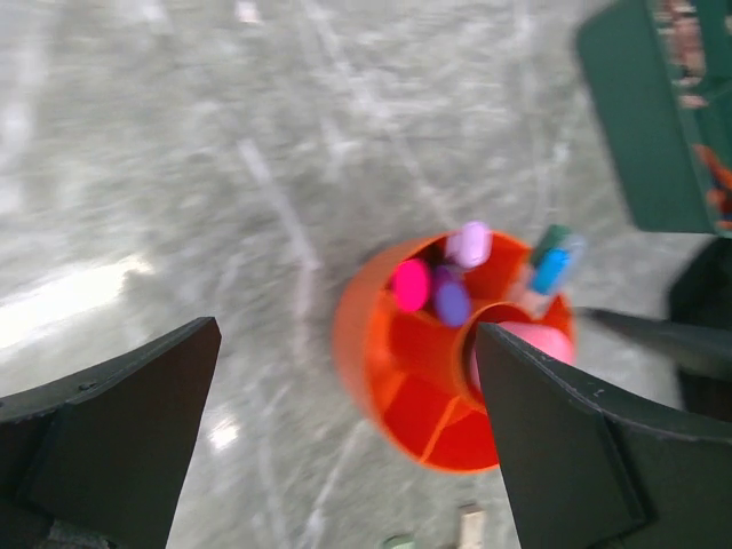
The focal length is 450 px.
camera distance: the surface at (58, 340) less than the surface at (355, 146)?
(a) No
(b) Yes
(b)
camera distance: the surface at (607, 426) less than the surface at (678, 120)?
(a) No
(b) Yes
(b)
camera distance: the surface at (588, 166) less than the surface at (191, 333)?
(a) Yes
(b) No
(b)
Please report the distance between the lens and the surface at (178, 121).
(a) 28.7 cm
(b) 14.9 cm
(a)
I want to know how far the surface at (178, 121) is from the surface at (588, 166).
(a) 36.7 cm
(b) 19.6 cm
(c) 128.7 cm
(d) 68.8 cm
(a)
